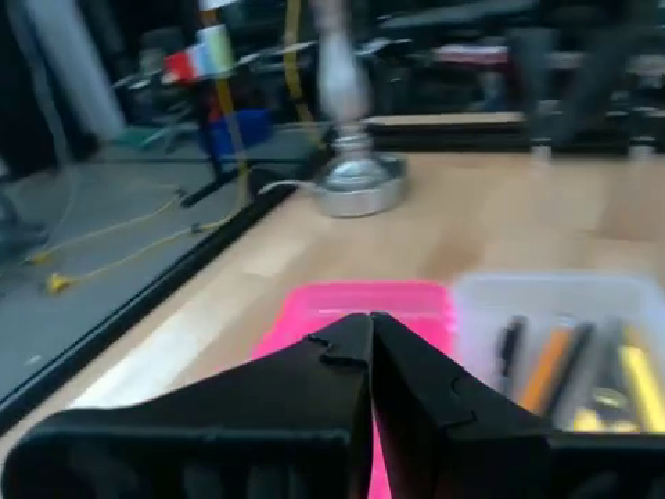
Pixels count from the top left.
How far off is point x=45, y=128 from whoever took this picture (centimetres)? Round it.

414

How far is it from point x=118, y=229 over to point x=301, y=257 (centimetres)? Round it.

299

Which one is more distant from the lens: point x=118, y=229 or point x=212, y=169?

point x=212, y=169

Can you tell if point x=99, y=209 is closer to the camera than point x=334, y=106? (yes/no)

No.

how far away is point x=103, y=121 from the camera in this shot
(in centimetres) Round it.

465

Could you estimate how far point x=301, y=257 is from the camera (centimetres)? Round it.

50

Work out how far point x=212, y=169 is from point x=99, y=209. (in centimetres) Round it.

96

Calculate the distance from point x=45, y=128 to point x=103, y=121. (in centimetres) Round it.

63

